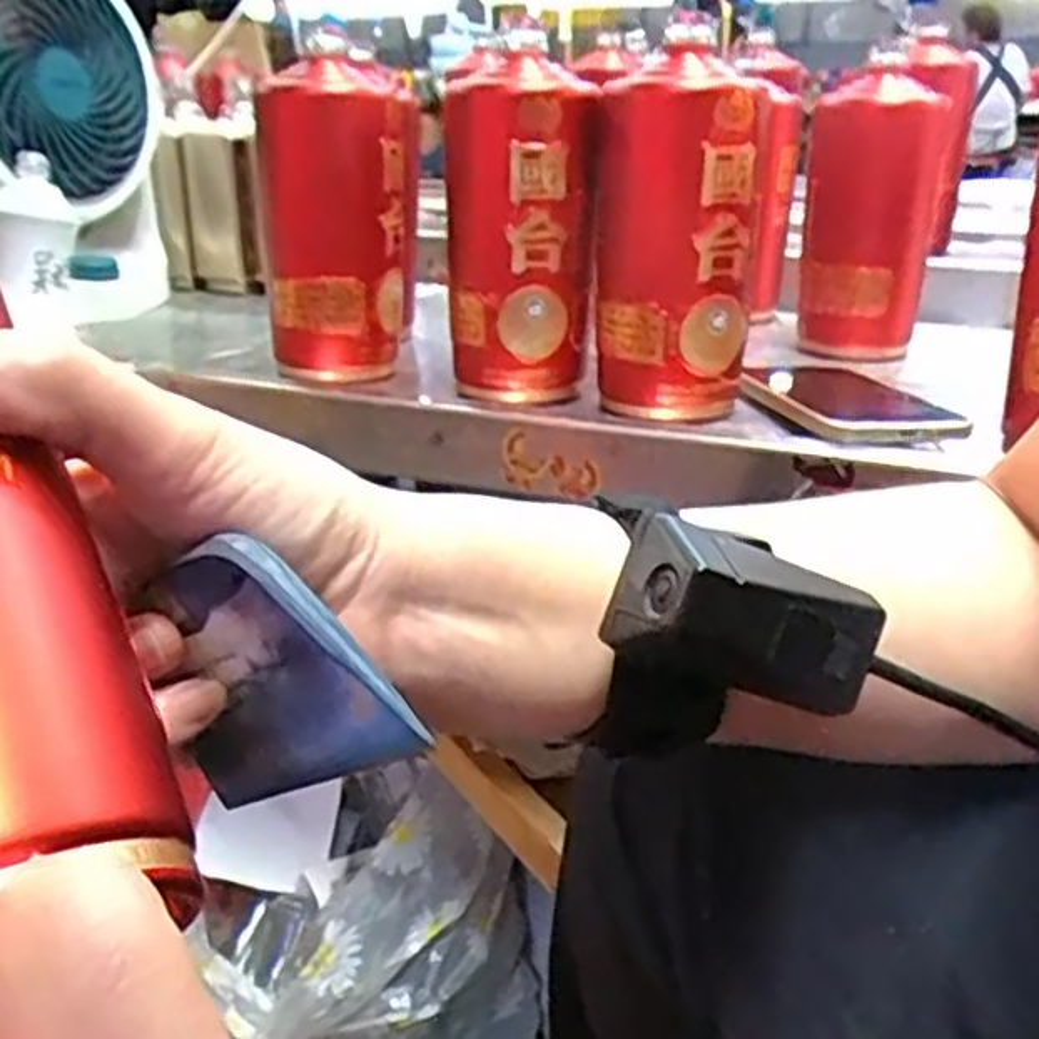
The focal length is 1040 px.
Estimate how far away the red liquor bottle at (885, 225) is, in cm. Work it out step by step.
Edges: (891, 53), (852, 359)
Real span: about 20.6 cm
Span in the image = sqrt((891 - 852)^2 + (359 - 53)^2) = 308 px
Distance from the camera = focal length * real span / span in the image = 1040 * 20.6 / 308 = 69.6 cm
